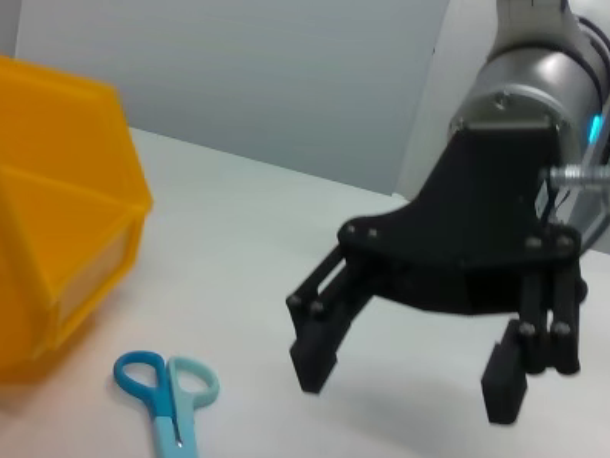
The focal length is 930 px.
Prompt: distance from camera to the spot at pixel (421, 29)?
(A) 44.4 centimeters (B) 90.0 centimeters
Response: B

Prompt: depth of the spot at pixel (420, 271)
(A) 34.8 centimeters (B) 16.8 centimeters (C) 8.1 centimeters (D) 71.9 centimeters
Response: A

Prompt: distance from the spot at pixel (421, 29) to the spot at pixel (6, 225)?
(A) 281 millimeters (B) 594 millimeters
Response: B

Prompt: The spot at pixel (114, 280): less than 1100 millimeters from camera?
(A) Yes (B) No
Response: A

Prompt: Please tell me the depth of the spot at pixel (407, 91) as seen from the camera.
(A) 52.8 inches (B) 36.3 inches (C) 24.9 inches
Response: B

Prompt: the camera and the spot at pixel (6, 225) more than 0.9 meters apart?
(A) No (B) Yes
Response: A

